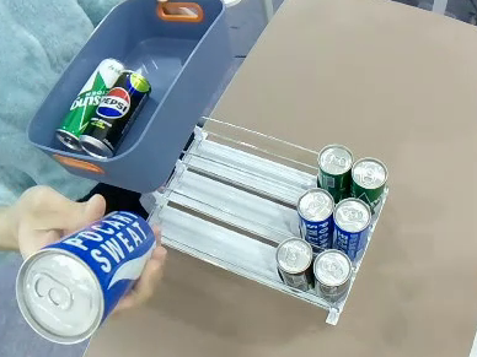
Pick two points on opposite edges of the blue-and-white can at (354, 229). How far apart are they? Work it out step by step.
Physical span ~ 4.5 cm
Endpoints: (335, 229), (368, 230)
Apparent span = sqrt((368 - 335)**2 + (230 - 229)**2) = 33 px
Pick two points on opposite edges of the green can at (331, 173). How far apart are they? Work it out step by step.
Physical span ~ 4.6 cm
Endpoints: (319, 173), (350, 173)
Apparent span = 350 - 319 = 31 px
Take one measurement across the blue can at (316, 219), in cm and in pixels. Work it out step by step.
Physical span ~ 4.3 cm
Endpoints: (300, 219), (332, 219)
Apparent span = 332 - 300 = 32 px
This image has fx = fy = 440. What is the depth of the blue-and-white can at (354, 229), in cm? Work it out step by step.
Distance from the camera = focal length * physical span / apparent span = 440 * 4.5 / 33 = 60.0 cm
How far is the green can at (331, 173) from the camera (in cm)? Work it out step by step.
Distance from the camera = focal length * physical span / apparent span = 440 * 4.6 / 31 = 65.3 cm
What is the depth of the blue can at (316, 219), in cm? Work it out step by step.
Distance from the camera = focal length * physical span / apparent span = 440 * 4.3 / 32 = 59.1 cm
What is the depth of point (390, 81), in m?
0.85
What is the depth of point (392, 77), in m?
0.85
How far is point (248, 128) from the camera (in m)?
0.82
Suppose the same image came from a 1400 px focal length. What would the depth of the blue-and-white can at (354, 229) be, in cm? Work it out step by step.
Distance from the camera = focal length * physical span / apparent span = 1400 * 4.5 / 33 = 190.9 cm
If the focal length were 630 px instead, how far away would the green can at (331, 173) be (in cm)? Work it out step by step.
Distance from the camera = focal length * physical span / apparent span = 630 * 4.6 / 31 = 93.5 cm
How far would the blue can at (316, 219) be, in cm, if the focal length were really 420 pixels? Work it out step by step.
Distance from the camera = focal length * physical span / apparent span = 420 * 4.3 / 32 = 56.4 cm
